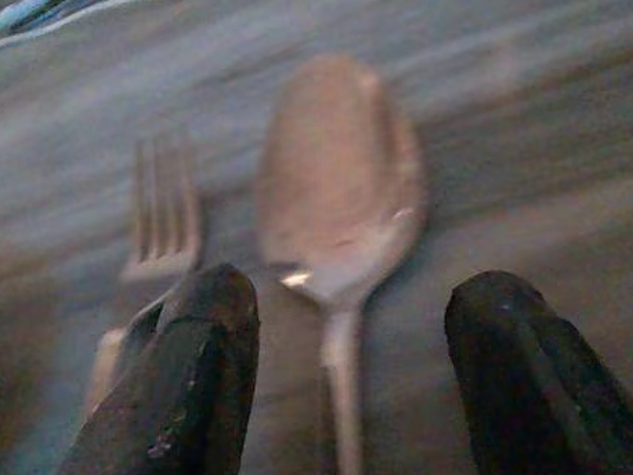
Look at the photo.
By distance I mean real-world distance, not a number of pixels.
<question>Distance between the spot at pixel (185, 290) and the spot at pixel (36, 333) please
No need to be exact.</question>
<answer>3 inches.</answer>
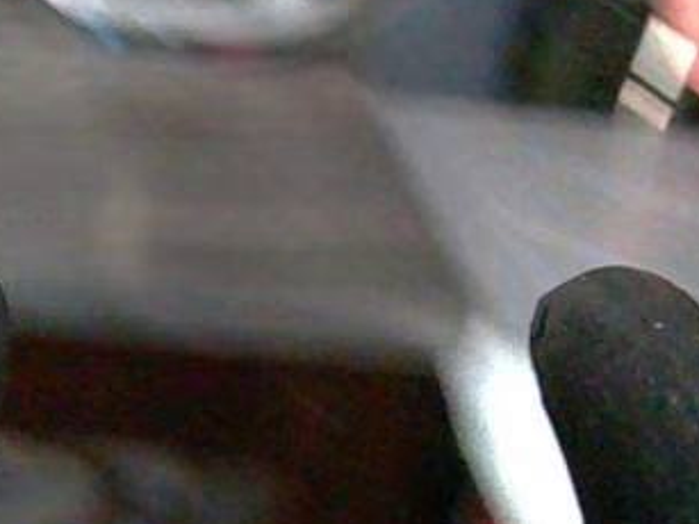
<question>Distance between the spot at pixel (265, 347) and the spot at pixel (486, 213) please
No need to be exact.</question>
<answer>6 inches.</answer>
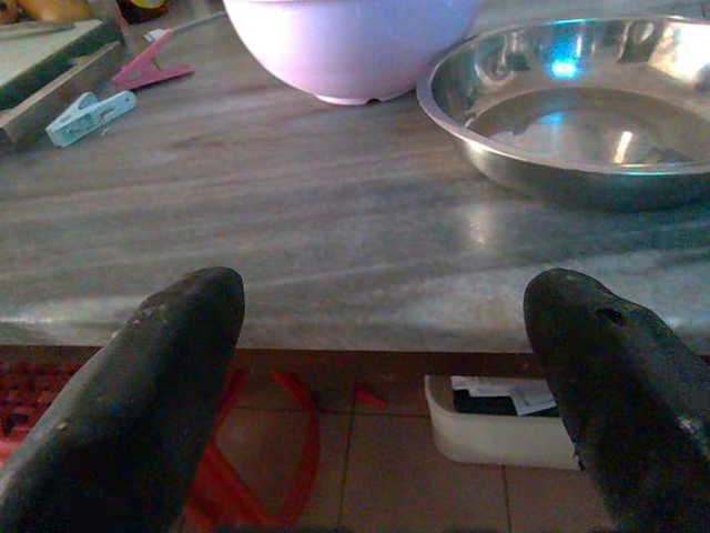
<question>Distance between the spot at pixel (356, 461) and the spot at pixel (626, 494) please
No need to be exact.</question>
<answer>31 inches.</answer>
